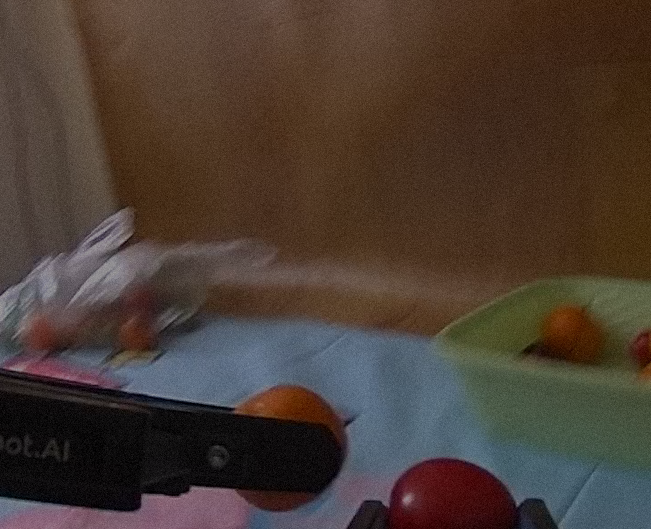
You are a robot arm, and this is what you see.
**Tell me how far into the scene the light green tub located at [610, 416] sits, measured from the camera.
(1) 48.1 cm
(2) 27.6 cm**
2

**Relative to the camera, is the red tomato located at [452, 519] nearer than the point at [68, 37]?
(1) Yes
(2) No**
1

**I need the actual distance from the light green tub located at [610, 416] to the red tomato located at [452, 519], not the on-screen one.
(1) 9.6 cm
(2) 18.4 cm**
2

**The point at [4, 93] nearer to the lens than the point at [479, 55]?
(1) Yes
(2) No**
2

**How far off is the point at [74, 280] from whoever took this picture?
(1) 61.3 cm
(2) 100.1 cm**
1

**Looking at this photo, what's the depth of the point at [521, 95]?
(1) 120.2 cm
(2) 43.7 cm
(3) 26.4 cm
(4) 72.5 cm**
2

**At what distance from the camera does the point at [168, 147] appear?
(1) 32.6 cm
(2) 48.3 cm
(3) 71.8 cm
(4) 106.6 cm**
3

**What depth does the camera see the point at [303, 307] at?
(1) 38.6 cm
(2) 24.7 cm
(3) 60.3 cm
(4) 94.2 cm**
3

